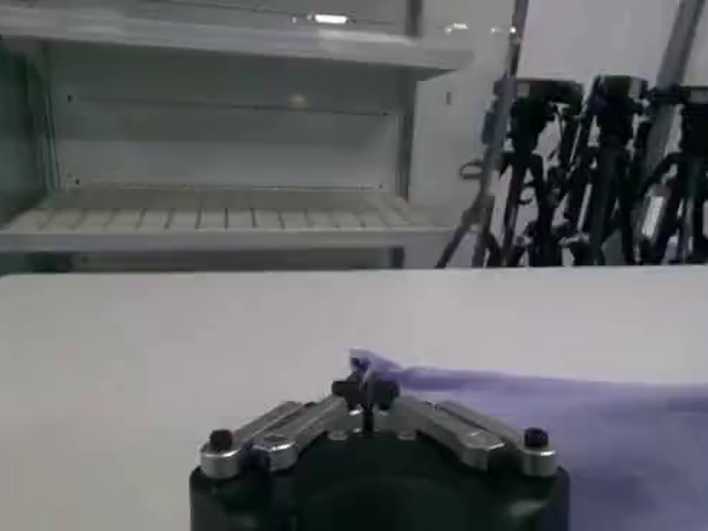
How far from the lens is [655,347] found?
0.485m

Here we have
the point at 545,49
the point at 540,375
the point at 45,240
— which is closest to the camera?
the point at 540,375

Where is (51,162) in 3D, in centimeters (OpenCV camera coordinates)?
(-73.5, -25.0, 112.1)

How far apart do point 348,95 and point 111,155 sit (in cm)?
62.1

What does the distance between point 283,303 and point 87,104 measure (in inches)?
36.63

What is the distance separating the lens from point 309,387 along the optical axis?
1.230 ft

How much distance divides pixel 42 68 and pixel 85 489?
1.131 m

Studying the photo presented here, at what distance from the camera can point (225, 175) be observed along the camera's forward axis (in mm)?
1249

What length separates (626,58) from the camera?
173.5 cm

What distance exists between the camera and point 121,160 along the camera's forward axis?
1.171m

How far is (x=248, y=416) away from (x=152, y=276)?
28.1 centimetres

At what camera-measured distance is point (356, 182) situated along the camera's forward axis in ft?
4.412

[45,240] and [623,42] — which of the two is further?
[623,42]

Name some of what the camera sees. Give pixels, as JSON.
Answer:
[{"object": "purple cloth", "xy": [564, 435]}]

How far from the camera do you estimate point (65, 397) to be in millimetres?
335

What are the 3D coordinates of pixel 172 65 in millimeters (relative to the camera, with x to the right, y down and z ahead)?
(-440, -482, 1133)

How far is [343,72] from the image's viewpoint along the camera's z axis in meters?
1.240

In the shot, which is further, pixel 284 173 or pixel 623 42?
pixel 623 42
